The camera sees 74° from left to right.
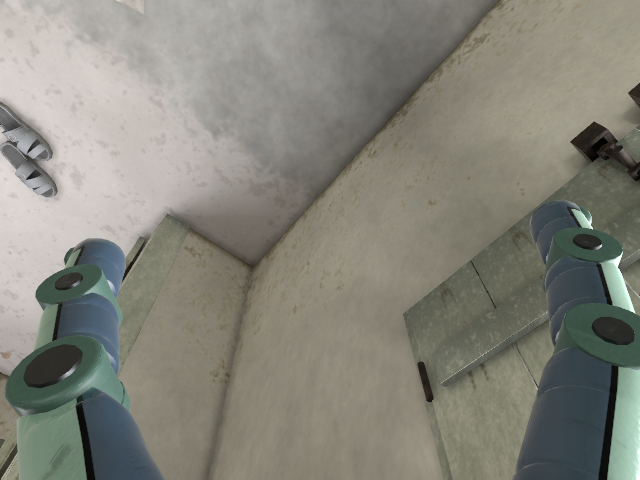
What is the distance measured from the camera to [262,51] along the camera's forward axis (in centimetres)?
147.4

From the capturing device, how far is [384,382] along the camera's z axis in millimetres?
800

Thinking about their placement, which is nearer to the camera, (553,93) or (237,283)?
(553,93)

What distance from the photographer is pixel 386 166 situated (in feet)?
4.497

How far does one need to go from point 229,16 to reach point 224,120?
355mm

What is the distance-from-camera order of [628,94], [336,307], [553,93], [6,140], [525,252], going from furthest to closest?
[6,140], [336,307], [553,93], [628,94], [525,252]

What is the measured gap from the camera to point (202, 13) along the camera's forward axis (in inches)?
55.50

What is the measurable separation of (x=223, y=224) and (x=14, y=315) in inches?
48.76

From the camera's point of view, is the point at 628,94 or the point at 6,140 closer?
the point at 628,94

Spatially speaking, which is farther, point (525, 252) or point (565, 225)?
point (525, 252)

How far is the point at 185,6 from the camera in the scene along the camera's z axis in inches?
55.05

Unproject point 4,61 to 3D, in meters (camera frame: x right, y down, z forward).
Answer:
(-1.110, -0.628, 1.487)

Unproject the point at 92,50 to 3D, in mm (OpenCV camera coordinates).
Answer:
(-791, -659, 1469)

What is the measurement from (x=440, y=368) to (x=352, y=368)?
0.289m

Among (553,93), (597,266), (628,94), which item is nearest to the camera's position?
(597,266)

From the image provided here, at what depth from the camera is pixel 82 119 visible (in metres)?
1.599

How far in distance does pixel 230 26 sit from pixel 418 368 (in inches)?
50.24

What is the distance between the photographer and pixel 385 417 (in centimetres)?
74.7

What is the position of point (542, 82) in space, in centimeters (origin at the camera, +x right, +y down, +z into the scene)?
(49.1, -34.7, 93.2)

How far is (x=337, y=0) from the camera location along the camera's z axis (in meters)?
1.392

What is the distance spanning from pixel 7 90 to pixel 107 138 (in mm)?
363

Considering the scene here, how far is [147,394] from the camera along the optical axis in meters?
1.206

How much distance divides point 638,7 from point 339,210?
93.3 centimetres
